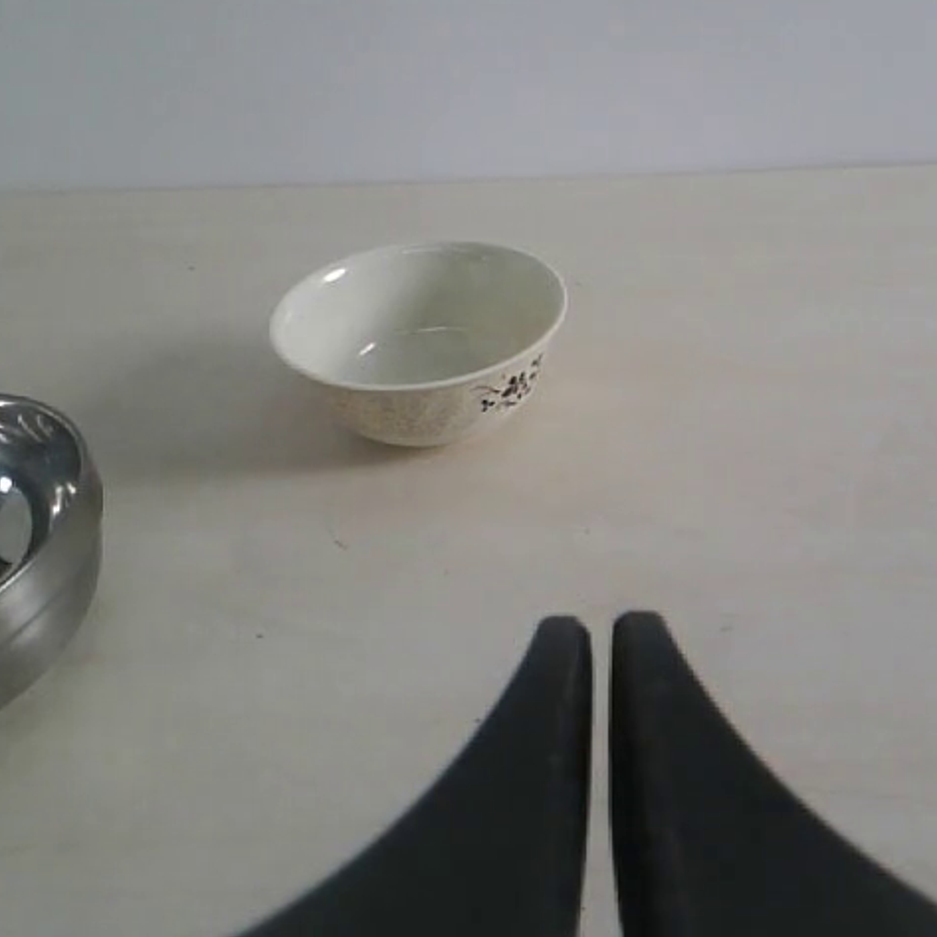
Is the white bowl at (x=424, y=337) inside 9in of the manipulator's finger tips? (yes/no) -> No
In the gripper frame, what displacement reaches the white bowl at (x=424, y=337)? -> Left 3.3in; down 2.1in; forward 14.1in
